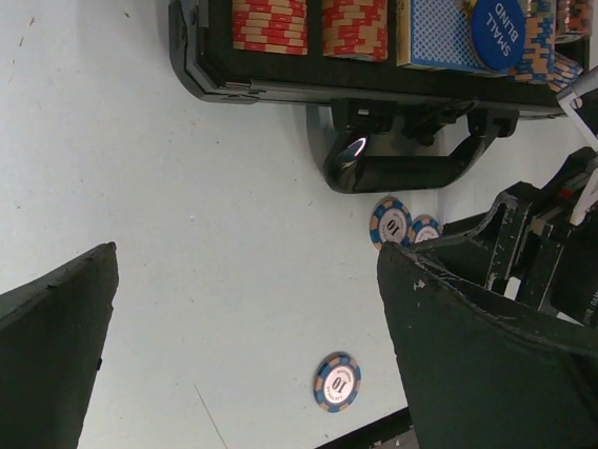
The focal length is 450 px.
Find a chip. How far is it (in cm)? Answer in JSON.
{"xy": [338, 374], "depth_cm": 31.7}
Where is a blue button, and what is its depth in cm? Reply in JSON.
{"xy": [497, 21], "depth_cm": 27.3}
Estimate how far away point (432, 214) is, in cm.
35.6
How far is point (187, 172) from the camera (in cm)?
25.8
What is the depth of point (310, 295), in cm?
30.3
